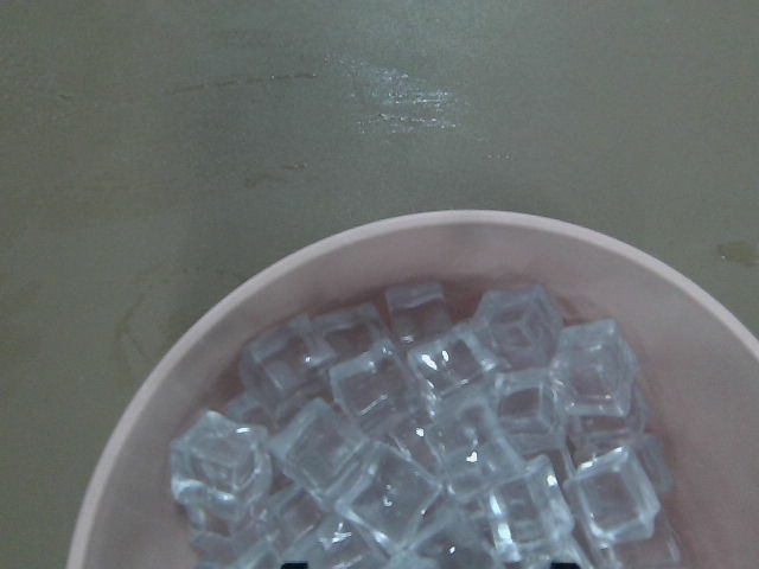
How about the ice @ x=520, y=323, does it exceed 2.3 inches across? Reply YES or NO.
NO
